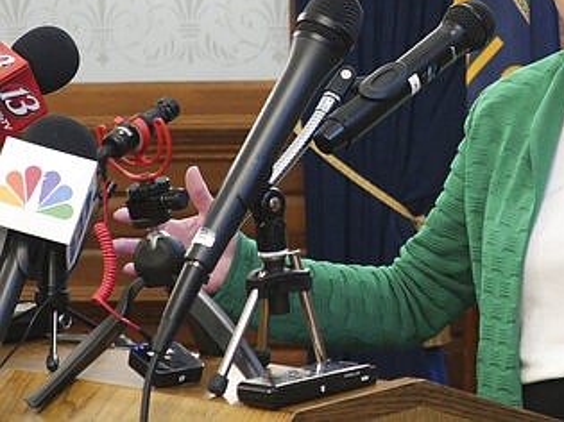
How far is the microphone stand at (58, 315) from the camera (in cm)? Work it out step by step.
Opposite edges: (45, 242), (52, 372)
Physical size parallel to the image plane ~ 10.8 cm
Apparent size = sqrt((52 - 45)**2 + (372 - 242)**2) = 130 px
Focal length ~ 2120 px
Distance from the camera = focal length * physical size / apparent size = 2120 * 10.8 / 130 = 176.1 cm
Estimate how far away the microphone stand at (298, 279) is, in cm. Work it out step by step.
Opposite edges: (274, 188), (274, 410)
Physical size parallel to the image plane ~ 16.9 cm
Apparent size = 410 - 188 = 222 px
Distance from the camera = focal length * physical size / apparent size = 2120 * 16.9 / 222 = 161.4 cm
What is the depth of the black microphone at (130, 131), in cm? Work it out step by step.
Opposite edges: (97, 151), (181, 108)
Physical size parallel to the image plane ~ 7.9 cm
Apparent size = sqrt((181 - 97)**2 + (151 - 108)**2) = 94 px
Distance from the camera = focal length * physical size / apparent size = 2120 * 7.9 / 94 = 178.2 cm
